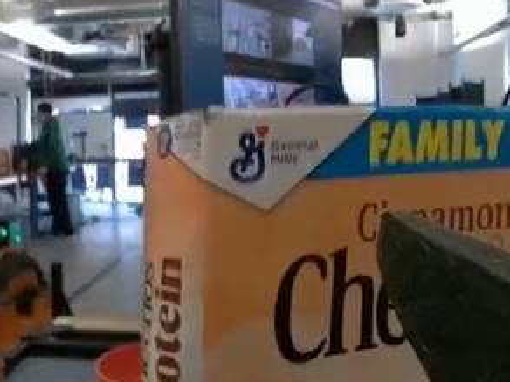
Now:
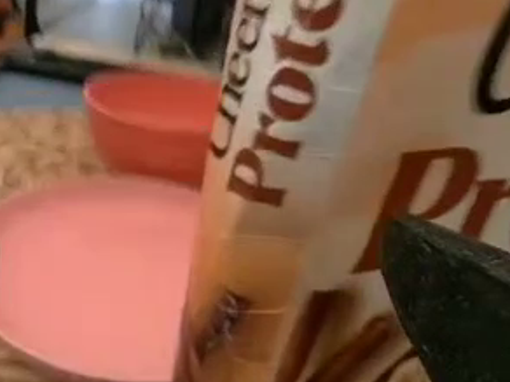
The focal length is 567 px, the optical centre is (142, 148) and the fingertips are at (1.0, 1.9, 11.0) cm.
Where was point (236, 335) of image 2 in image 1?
out of view
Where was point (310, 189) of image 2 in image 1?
out of view
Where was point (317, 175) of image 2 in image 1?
out of view
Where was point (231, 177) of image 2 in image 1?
out of view
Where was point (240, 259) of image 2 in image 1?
out of view
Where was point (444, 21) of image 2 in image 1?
[240, 317]
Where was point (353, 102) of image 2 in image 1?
[199, 370]
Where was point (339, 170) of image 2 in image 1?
out of view
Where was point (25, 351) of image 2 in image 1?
out of view
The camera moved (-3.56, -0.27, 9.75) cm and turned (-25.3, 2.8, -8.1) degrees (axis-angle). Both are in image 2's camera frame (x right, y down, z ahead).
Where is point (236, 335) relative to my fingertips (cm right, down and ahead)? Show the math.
Match in image 1: out of view, so can't triangulate
Depth: about 13.9 cm
Right of the camera = (x - centre x) * depth / focal length = (236 - 142) * 13.9 / 567 = 2.3 cm
Down from the camera = (y - centre y) * depth / focal length = (335 - 148) * 13.9 / 567 = 4.6 cm
Offset = (right, down, depth) - fingertips = (2.3, 4.6, 13.9) - (1.0, 1.9, 11.0) = (1.3, 2.7, 2.9) cm
Between the fingers? no
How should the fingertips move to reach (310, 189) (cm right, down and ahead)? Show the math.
Match in image 1: out of view, so can't triangulate
Depth: about 12.1 cm
Right of the camera = (x - centre x) * depth / focal length = (310 - 142) * 12.1 / 567 = 3.6 cm
Down from the camera = (y - centre y) * depth / focal length = (189 - 148) * 12.1 / 567 = 0.9 cm
Offset = (right, down, depth) - fingertips = (3.6, 0.9, 12.1) - (1.0, 1.9, 11.0) = (2.6, -1.0, 1.1) cm
Between the fingers? maybe
